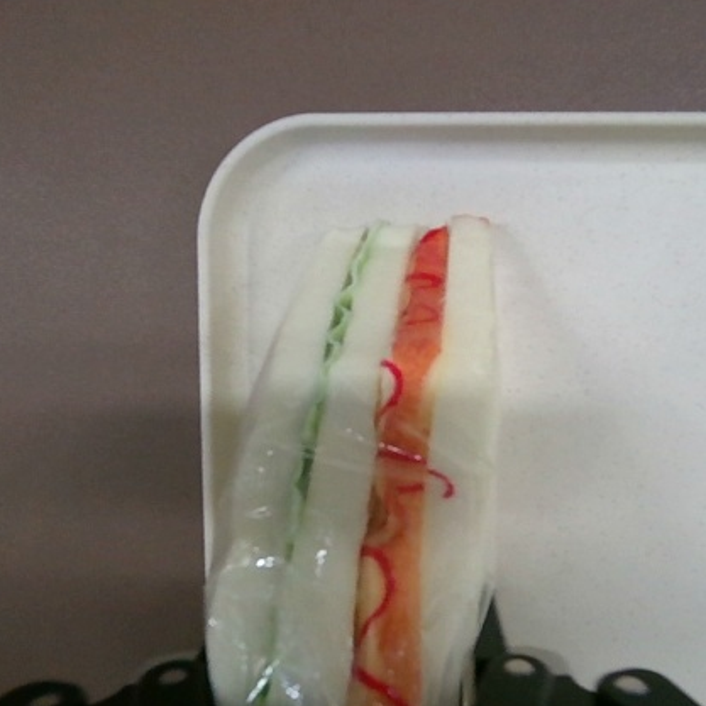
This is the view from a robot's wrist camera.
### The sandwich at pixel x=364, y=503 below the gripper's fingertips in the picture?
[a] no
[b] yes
a

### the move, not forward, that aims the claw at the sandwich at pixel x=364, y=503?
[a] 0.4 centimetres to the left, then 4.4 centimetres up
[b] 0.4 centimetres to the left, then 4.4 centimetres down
a

